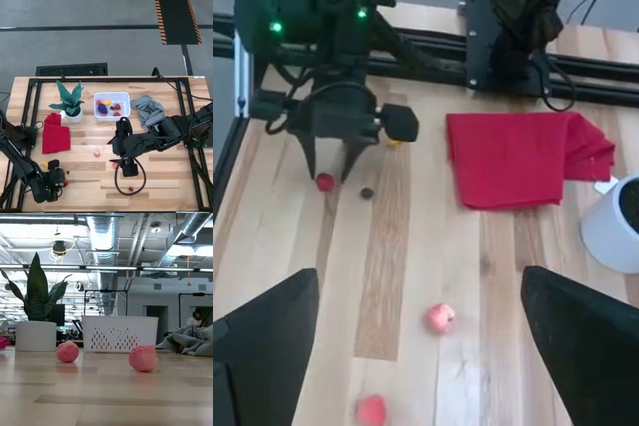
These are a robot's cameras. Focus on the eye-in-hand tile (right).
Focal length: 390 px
> aligned with the cherry at pixel (325, 181) within 5 centimetres? (yes/no)
no
> how far is the cherry at pixel (325, 181) in front of gripper along the direction its pointing
(Unit: cm) Just the number.
36.7
